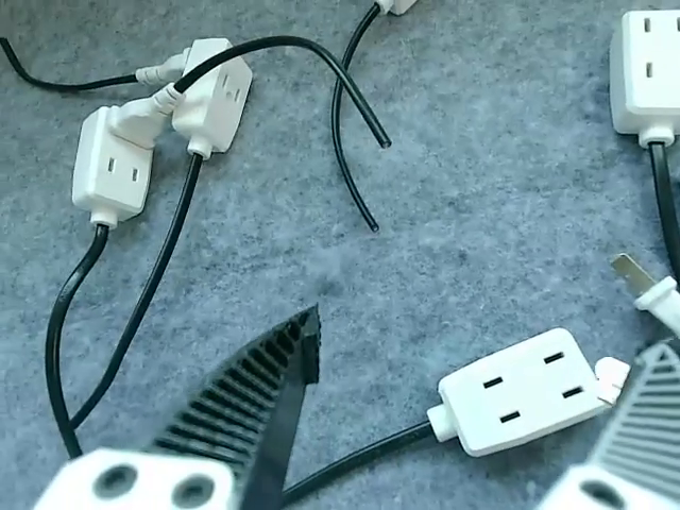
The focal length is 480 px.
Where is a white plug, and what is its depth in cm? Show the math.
Position in the image: (534, 388)
Endpoints: (433, 429), (588, 366)
Apparent size = √((588 - 433)² + (429 - 366)²) = 167 px
Real size ≈ 5.6 cm
Distance = focal length · real size / apparent size = 480 · 5.6 / 167 = 16.1 cm
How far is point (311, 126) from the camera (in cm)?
22.1
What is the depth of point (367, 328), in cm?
19.1
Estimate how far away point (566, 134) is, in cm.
19.8
